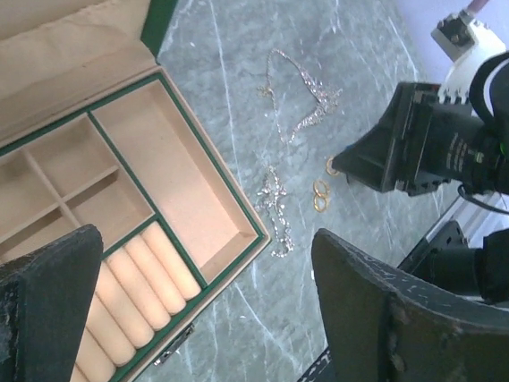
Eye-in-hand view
[request] Relative to the box @ column 25, row 137, is steering to the left a move away from or toward it?
[reply] toward
[request] If an object at the centre and the box @ column 25, row 137 were listed from left to right, would the box @ column 25, row 137 be listed before or after the centre object?
[reply] before
